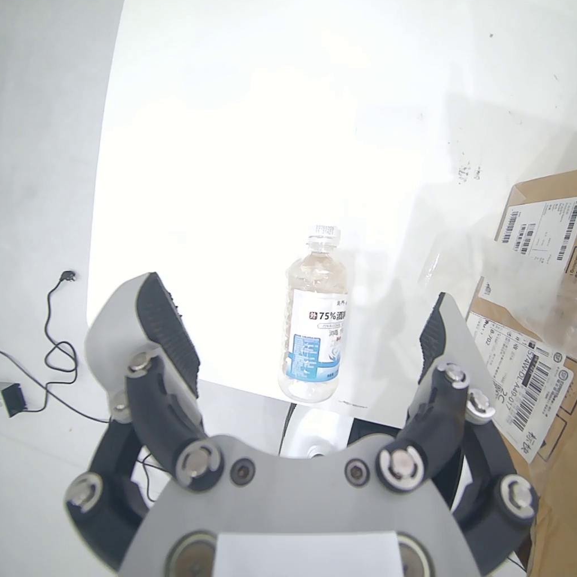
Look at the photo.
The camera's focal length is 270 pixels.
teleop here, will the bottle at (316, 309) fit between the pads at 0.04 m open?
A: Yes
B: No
B: No
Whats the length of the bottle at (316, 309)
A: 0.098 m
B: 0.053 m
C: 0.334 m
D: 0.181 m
D: 0.181 m
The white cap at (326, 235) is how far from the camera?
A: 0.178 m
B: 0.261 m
B: 0.261 m
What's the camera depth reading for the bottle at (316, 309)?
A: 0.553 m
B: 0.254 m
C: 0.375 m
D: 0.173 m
B: 0.254 m
